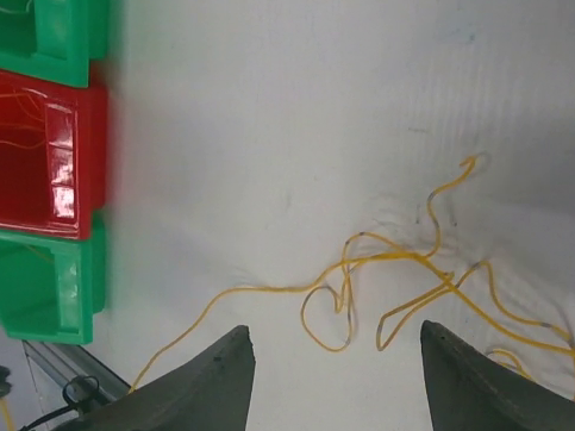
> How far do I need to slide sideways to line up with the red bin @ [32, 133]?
0.27 m to the left
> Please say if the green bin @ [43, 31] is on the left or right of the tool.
left
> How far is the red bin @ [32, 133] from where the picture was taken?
~0.41 m
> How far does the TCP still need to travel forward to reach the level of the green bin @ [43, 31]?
~0.20 m
